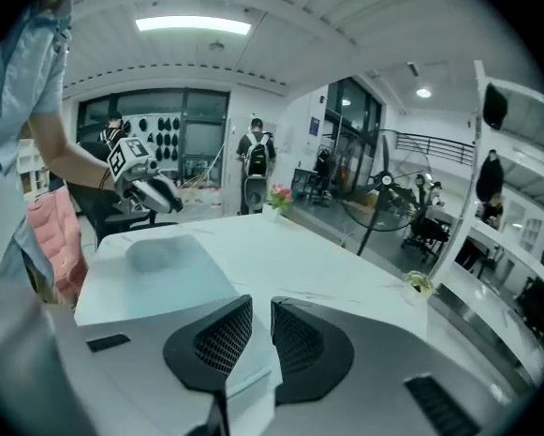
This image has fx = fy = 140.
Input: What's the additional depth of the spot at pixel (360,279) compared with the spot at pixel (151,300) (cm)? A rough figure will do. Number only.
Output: 15
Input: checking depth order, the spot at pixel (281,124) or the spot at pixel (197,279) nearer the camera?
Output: spot at pixel (197,279)
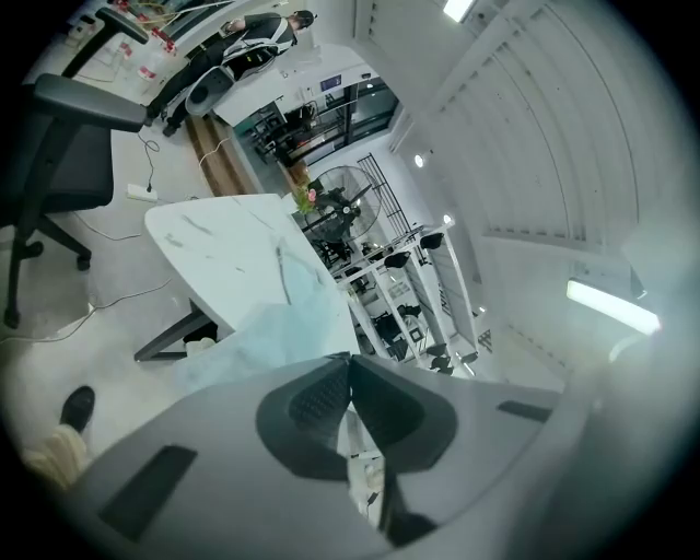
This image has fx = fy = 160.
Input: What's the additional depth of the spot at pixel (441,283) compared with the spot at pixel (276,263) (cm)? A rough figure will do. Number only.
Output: 153
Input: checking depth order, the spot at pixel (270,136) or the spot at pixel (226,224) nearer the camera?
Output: spot at pixel (226,224)
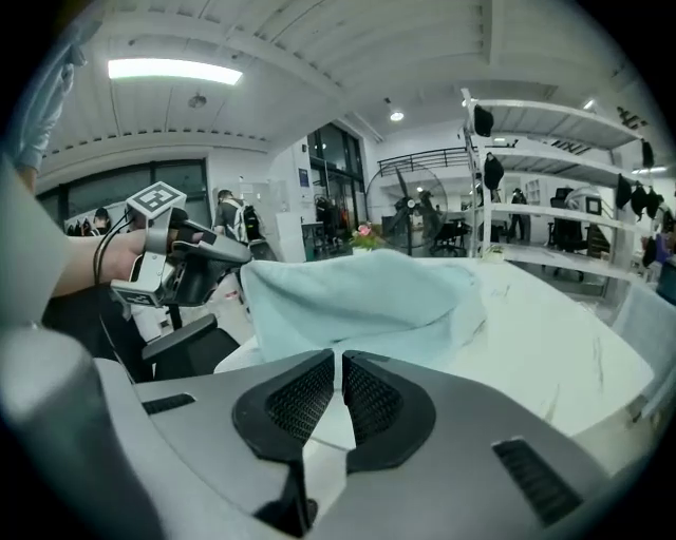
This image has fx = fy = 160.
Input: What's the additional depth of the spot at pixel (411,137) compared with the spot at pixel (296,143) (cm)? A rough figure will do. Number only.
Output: 186
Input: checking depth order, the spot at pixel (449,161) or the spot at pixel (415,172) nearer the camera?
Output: spot at pixel (415,172)
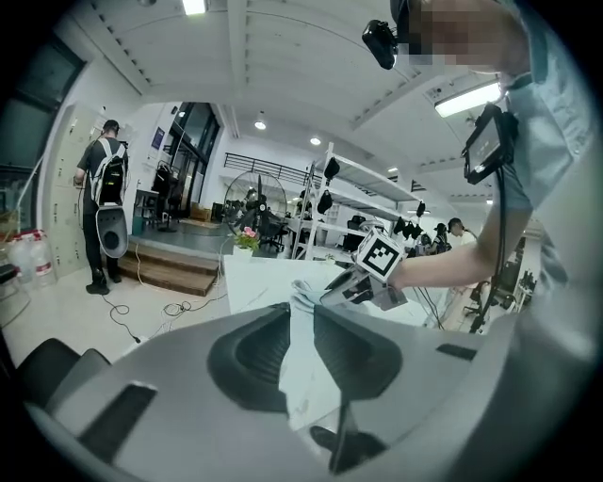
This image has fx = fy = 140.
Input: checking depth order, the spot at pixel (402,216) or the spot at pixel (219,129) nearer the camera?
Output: spot at pixel (402,216)
